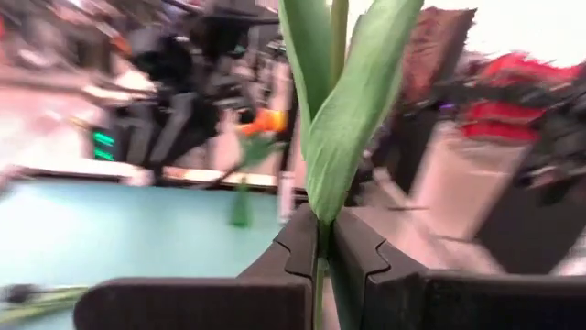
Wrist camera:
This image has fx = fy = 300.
depth at pixel (192, 226) (inches) ... 30.0
depth at pixel (323, 193) (inches) ... 3.8
depth at pixel (335, 247) (inches) ... 3.3
